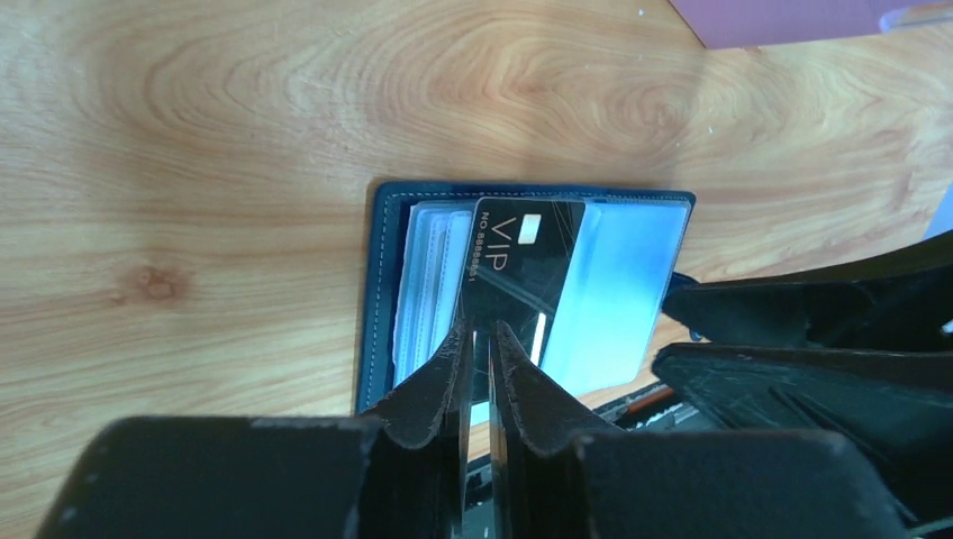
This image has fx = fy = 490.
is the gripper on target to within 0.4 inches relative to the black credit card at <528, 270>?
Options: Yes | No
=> No
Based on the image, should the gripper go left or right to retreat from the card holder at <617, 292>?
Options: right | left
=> left
